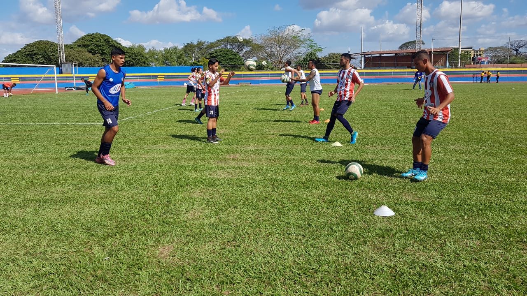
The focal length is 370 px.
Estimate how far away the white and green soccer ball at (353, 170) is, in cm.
559.8
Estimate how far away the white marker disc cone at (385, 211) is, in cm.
423.4
